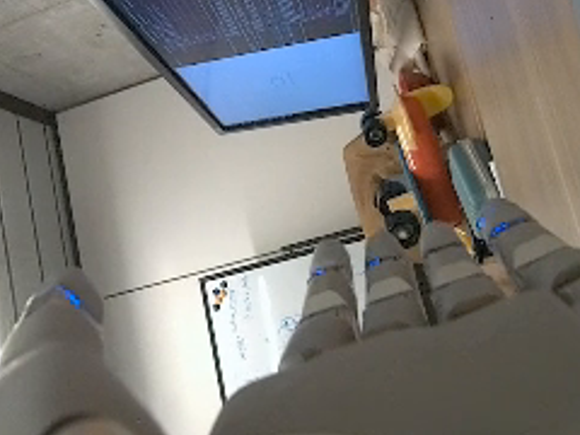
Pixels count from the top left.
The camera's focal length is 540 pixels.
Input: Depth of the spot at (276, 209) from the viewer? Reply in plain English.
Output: 2.29 m, roughly.
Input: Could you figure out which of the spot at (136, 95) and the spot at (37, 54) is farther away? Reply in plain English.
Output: Probably the spot at (136, 95).
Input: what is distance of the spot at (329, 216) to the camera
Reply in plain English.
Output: That's 2.24 m.
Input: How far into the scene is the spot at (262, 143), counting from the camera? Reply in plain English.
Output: Maybe 2.34 m.
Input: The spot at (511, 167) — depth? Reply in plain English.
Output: Close to 0.46 m.
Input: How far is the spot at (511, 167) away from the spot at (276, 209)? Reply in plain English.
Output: 1.85 m
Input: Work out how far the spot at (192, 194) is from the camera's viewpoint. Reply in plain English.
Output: It's about 2.37 m away.
